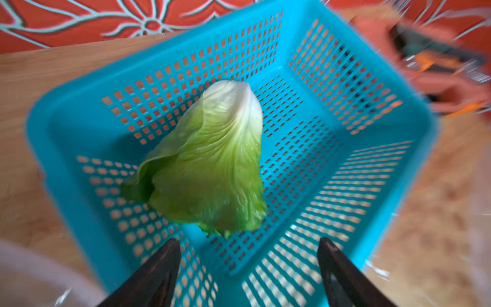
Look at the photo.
the teal basket at column 350, row 130 L-R distance from jaws (centimetres) = 17.5 right
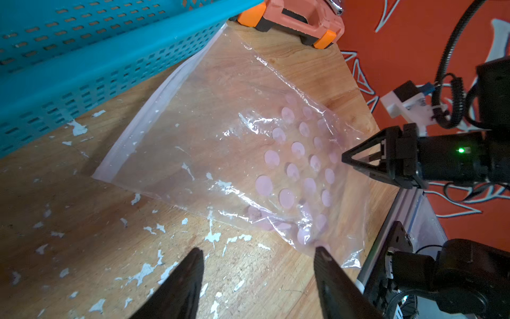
the teal basket at column 64, row 72 L-R distance from jaws (centimetres) = 8.8 left
